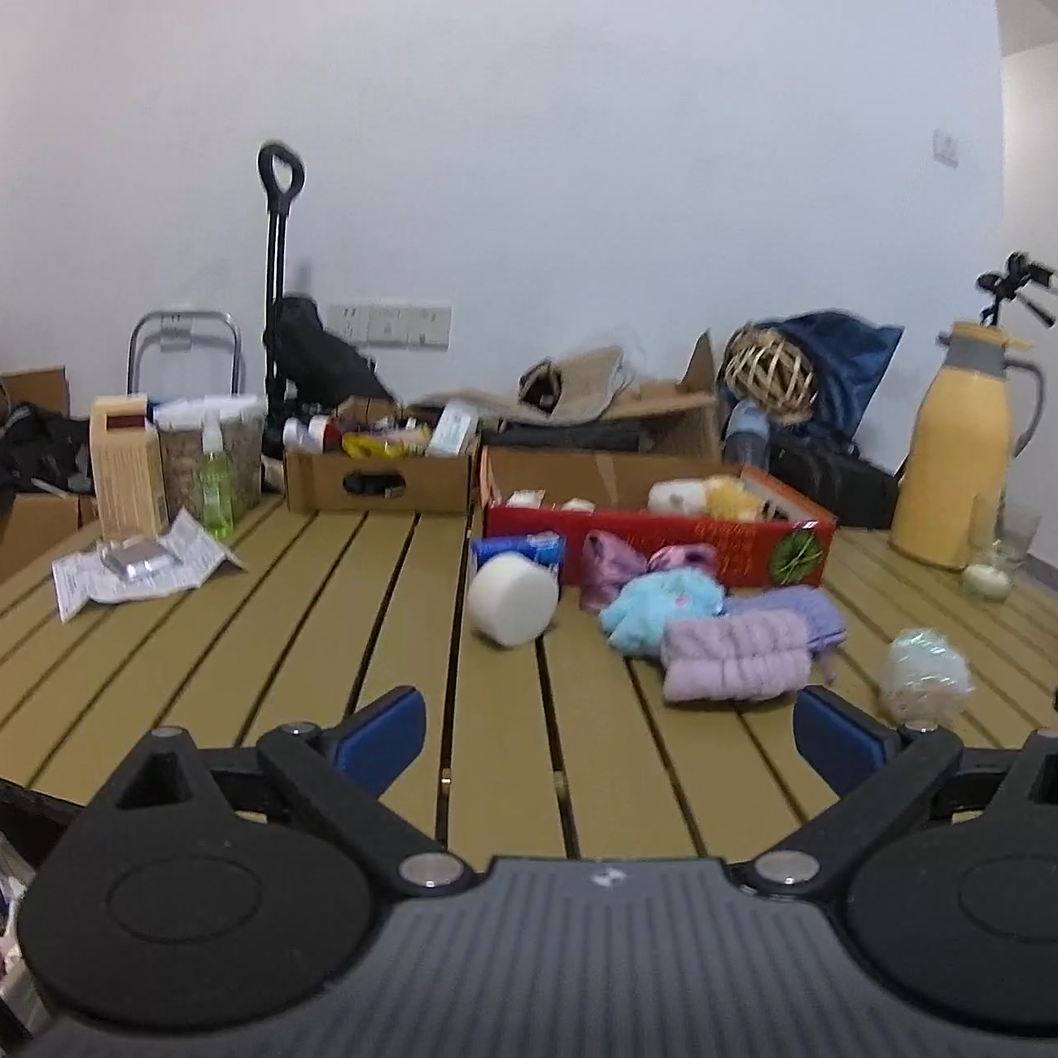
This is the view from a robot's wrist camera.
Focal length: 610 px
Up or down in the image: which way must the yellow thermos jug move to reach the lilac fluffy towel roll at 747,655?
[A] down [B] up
A
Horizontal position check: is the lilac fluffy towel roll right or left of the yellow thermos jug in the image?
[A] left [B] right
A
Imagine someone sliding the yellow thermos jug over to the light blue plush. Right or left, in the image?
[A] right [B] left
B
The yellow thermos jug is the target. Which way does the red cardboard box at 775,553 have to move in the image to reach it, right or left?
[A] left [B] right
B
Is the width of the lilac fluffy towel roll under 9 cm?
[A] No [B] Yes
B
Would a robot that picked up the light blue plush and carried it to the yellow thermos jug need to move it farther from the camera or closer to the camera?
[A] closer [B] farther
B
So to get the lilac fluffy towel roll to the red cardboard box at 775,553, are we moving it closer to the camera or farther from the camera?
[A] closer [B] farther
B
